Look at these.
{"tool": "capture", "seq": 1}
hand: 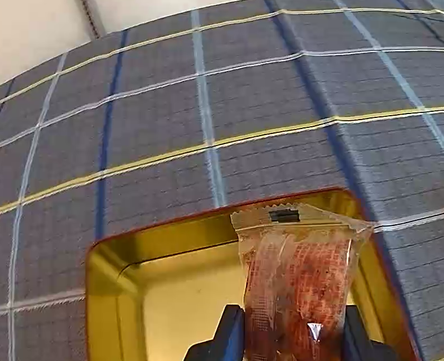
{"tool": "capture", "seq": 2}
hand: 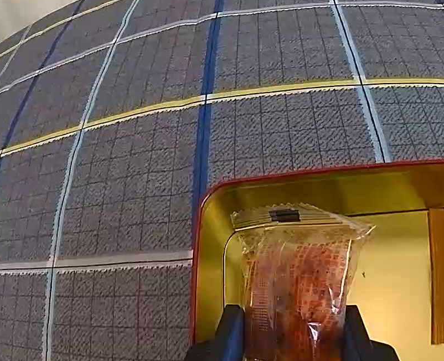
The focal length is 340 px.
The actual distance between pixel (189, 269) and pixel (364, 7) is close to 255 millimeters.
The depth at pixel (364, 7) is 254 millimeters.
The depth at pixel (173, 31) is 292 millimeters.
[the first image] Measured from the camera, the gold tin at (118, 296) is 230 millimeters away.
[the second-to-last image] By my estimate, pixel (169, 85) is 366 millimeters from the camera.
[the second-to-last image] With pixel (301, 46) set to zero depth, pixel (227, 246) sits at -127 millimeters.
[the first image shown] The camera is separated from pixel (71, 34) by 613 millimeters.
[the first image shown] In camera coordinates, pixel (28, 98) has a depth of 427 millimeters.
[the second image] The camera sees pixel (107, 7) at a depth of 371 millimeters.
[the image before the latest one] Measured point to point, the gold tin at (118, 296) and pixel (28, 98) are 351 millimeters apart.
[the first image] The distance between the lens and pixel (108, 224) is 275 millimeters.
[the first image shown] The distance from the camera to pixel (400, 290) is 200 millimeters.
